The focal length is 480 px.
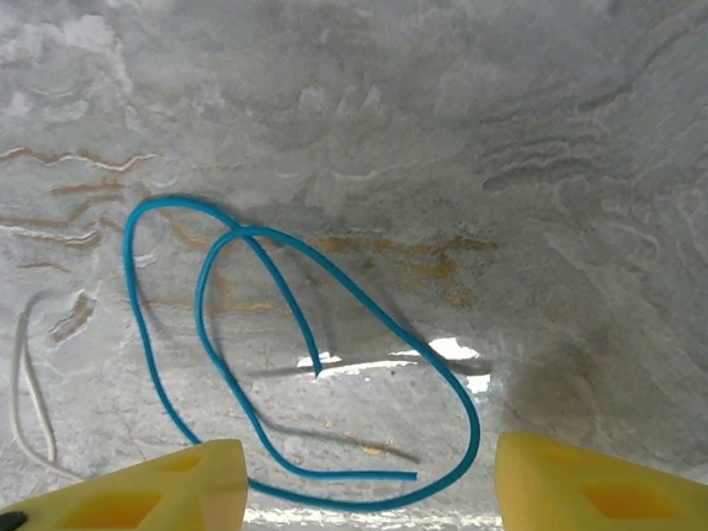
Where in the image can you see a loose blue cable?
(339, 474)

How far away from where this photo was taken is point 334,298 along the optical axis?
102 mm

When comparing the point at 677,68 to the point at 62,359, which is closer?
the point at 677,68

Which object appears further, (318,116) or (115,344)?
(115,344)

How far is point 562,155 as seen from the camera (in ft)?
0.257

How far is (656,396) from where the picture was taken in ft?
0.283

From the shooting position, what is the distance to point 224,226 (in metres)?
0.105

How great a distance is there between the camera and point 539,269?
0.086 meters

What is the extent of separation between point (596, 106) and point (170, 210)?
0.087m

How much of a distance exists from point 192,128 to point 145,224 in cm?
2.7

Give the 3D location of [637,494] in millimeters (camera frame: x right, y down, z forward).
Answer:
(42, 34, 69)

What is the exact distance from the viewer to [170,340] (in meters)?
0.123

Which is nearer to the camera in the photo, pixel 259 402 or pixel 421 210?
pixel 421 210

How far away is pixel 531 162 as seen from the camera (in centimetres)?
8.0

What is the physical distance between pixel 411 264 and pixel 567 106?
38 mm

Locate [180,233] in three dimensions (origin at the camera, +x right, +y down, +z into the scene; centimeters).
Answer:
(-3.9, -0.7, 11.0)

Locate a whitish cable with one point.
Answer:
(25,387)

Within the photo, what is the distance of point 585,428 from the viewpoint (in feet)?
0.306

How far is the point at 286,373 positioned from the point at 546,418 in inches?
2.29
